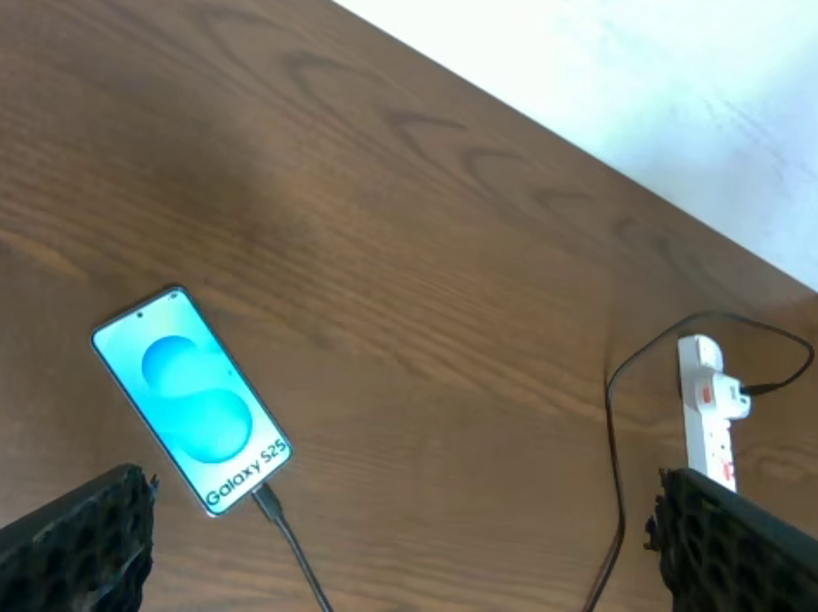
Assuming identical actual sizes, which would cover fewer pixels: the white adapter or the phone?
Answer: the white adapter
Suppose the white adapter gets flicked horizontally so it leaves the picture as soon as possible. Does it go right or left?
Answer: right
Someone behind the camera is looking at the phone. Which way should they turn their head to see the white adapter, left or right?
Answer: right
If the camera faces along -z, as in OpenGL, which would have the smaller z coordinate, the white adapter or the phone?
Answer: the white adapter
